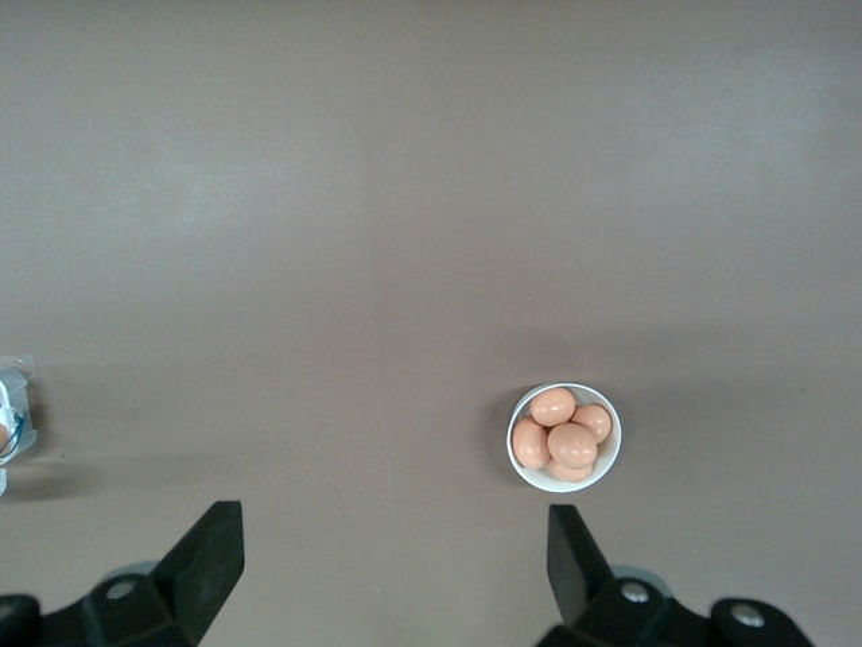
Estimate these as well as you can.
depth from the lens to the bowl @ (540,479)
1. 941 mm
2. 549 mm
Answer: 2
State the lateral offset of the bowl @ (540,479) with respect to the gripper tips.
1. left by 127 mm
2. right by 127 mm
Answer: 2
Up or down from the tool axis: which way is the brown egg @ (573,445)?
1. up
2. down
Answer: 2
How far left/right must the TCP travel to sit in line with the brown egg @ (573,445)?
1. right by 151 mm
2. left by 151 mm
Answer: 1
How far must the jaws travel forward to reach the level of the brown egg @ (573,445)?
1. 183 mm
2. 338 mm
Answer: 2
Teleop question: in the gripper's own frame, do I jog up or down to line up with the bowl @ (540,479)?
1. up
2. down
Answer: 2
